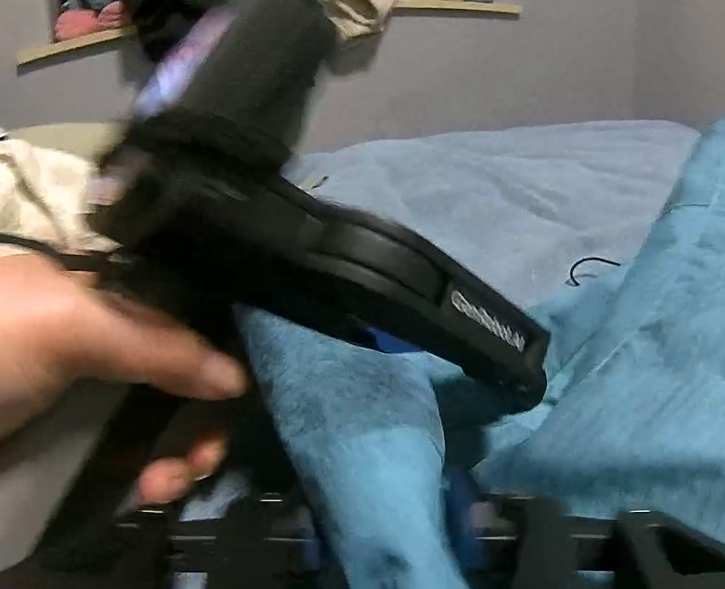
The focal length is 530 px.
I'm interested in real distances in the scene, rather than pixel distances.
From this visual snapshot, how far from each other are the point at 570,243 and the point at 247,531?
0.418 metres

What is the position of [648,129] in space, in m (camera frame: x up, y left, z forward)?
(0.356, -0.589, 0.955)

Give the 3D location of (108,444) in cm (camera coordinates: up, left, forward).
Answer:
(-4.4, 7.7, 14.2)

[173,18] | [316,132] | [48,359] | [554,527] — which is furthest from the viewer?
[316,132]

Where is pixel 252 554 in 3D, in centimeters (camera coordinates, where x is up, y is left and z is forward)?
(-3.8, 1.7, 7.1)

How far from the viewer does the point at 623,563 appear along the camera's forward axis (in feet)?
0.217

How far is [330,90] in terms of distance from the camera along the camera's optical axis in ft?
5.997

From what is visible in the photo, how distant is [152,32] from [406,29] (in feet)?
3.057

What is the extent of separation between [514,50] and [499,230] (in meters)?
1.956

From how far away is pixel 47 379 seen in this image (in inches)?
4.60

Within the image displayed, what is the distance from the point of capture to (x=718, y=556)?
5.9cm

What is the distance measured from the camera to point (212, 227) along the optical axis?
0.119m

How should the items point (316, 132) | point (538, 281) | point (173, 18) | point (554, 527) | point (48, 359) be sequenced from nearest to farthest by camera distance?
1. point (554, 527)
2. point (48, 359)
3. point (538, 281)
4. point (173, 18)
5. point (316, 132)

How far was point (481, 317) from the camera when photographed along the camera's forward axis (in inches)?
5.55

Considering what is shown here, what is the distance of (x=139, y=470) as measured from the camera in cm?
14.6

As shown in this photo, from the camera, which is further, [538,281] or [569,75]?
[569,75]

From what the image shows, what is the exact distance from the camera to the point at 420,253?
0.432ft

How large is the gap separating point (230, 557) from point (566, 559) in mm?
50

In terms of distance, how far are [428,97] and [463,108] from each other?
16.8 centimetres

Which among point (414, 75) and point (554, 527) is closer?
point (554, 527)

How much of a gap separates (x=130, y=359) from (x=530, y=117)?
7.679 ft

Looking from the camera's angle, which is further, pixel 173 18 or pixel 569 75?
pixel 569 75

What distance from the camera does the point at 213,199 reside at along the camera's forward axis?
118mm
